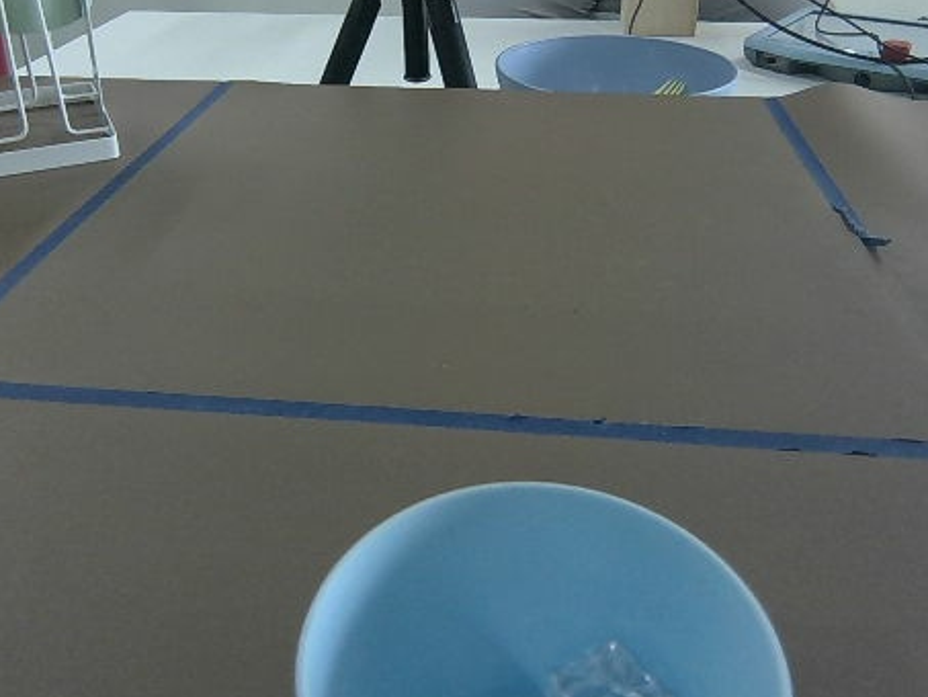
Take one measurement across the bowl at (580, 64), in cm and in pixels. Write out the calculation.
True span ≈ 19.6 cm
Opposite edges: (496, 61), (734, 67)
Span in pixels = sqrt((734 - 496)^2 + (67 - 61)^2) = 238 px
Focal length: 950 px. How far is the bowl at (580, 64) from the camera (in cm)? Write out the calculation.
Depth = focal length * true span / span in pixels = 950 * 19.6 / 238 = 78.2 cm
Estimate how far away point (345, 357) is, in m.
0.383
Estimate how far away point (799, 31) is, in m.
1.155
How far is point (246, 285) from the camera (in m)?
0.436
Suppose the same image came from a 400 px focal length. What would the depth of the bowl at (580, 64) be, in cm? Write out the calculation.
Depth = focal length * true span / span in pixels = 400 * 19.6 / 238 = 32.9 cm
